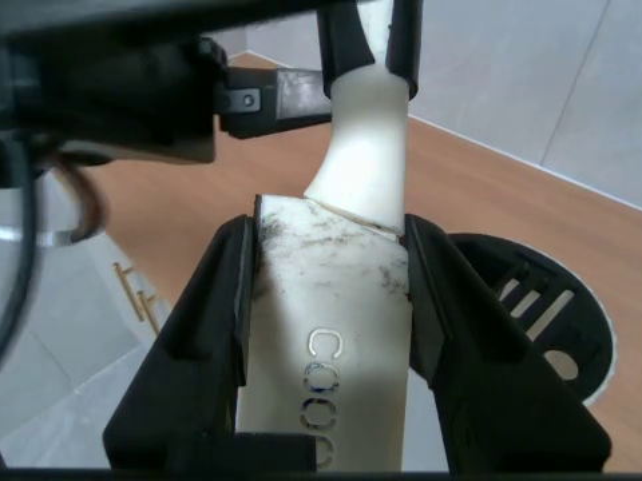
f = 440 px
| range to the white spatula near x=365, y=134 | 12.1 cm |
| camera depth of the point at x=500, y=178 | 73.7 cm |
| depth at the point at x=290, y=30 | 98.7 cm |
| nearer to lens (the point at x=504, y=150 / the point at x=210, y=364) | the point at x=210, y=364 |
| depth reading for the point at x=261, y=165 | 76.4 cm |
